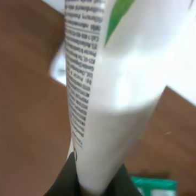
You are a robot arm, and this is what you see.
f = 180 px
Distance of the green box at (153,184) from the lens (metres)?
The estimated depth of the green box at (153,184) from the camera is 0.351 metres.
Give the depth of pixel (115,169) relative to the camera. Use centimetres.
From where the picture was taken, pixel (115,169) is about 6.8 centimetres away.
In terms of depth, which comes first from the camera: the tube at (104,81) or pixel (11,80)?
Comparing how far the tube at (104,81) and pixel (11,80) are from the camera, the nearer is the tube at (104,81).
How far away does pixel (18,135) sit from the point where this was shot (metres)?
Pixel (18,135) has a depth from the camera of 0.323 metres.
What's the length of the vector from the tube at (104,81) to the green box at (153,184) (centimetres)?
distance from the tube at (104,81) to the green box at (153,184) is roughly 36.0 centimetres
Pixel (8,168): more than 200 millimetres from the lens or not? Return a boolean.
true
